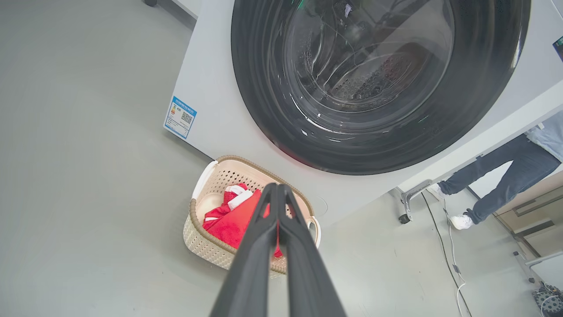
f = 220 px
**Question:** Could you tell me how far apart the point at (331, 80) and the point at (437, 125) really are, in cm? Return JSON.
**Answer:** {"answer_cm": 21.7}

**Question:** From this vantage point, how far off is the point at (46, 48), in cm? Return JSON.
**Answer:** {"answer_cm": 53.6}

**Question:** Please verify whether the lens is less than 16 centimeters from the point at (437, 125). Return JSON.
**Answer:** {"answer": false}

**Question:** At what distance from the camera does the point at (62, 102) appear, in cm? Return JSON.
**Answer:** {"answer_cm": 48.3}

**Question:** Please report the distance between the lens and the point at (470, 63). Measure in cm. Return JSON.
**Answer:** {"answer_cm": 33.8}

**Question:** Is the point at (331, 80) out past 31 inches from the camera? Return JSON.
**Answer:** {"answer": false}

